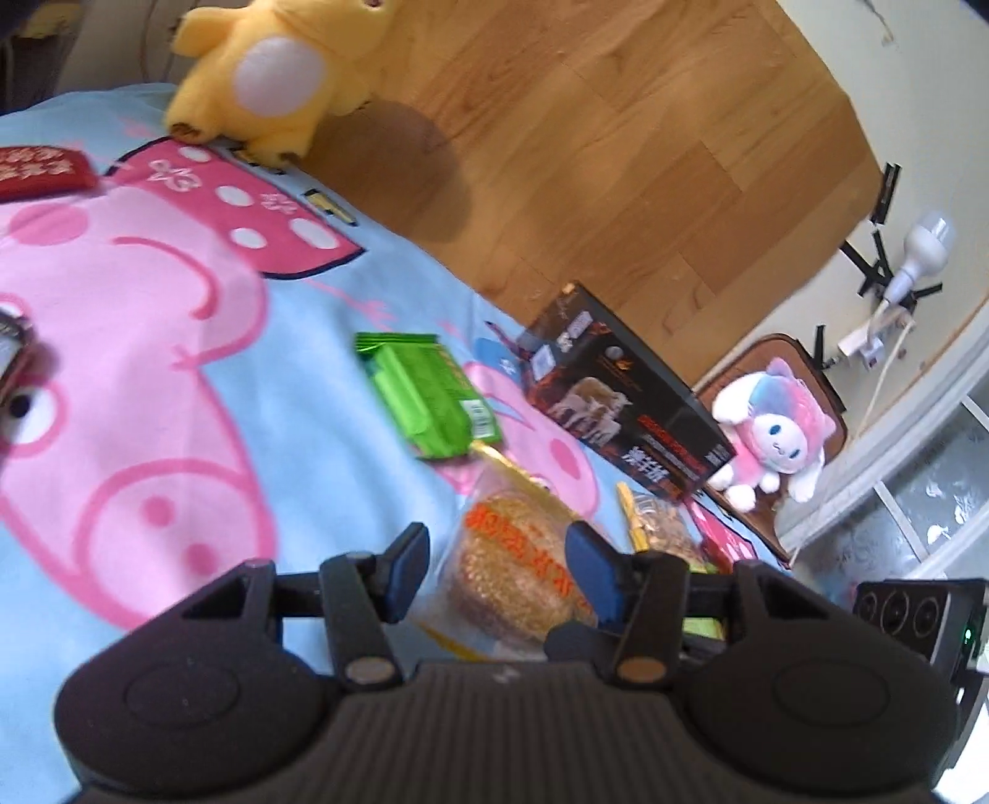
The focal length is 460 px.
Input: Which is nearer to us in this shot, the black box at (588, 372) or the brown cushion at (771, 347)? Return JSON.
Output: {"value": "black box"}
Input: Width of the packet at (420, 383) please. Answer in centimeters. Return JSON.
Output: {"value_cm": 7.6}
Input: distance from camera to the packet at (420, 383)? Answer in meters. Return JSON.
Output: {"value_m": 0.226}
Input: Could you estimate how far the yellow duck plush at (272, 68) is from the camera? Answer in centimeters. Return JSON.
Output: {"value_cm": 22.9}
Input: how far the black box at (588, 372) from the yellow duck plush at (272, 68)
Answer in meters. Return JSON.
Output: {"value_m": 0.341}
